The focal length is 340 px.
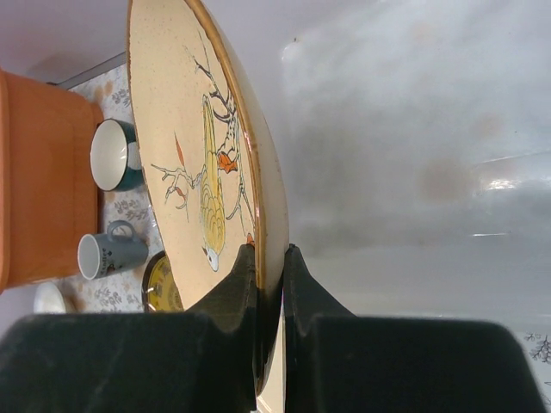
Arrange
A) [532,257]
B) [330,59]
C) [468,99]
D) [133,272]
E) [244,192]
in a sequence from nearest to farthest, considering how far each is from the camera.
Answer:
[244,192] → [532,257] → [468,99] → [330,59] → [133,272]

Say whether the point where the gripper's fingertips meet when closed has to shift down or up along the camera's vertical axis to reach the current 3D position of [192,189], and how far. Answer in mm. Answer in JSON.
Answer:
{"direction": "up", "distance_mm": 32}

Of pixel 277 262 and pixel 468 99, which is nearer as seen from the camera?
pixel 277 262

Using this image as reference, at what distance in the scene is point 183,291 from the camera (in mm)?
235

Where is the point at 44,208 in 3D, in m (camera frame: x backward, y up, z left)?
(-0.551, 0.003, 0.381)

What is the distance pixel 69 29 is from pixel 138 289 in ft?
1.446

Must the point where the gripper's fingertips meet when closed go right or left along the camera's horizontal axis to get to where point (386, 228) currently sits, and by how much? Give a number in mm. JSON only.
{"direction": "right", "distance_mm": 109}

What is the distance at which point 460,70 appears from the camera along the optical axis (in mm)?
284

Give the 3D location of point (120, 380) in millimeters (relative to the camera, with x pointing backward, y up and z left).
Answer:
(-30, -15, 14)

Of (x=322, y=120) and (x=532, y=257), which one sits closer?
(x=532, y=257)

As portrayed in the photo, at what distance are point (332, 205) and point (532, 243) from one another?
0.173 metres

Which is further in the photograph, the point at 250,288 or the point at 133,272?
the point at 133,272

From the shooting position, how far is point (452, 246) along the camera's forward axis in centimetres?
29.3

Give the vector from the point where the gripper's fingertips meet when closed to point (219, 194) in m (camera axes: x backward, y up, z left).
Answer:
(-0.017, 0.027, 0.026)

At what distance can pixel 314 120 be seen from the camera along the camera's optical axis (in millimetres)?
368

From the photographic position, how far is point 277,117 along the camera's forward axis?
1.300 ft

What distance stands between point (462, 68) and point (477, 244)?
0.491ft

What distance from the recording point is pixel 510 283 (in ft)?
0.881

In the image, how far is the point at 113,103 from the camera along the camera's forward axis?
2.050 feet

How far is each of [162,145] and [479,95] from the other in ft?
0.836

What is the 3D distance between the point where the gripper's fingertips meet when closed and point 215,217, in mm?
46

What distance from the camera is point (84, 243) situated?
51.5cm

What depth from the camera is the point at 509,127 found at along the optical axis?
0.870 feet

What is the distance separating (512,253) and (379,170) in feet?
0.426

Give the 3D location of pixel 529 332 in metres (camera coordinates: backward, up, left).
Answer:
(-0.263, -0.096, -0.199)

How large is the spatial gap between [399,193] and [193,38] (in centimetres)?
23.5

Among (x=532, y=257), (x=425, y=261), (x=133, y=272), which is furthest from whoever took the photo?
(x=133, y=272)
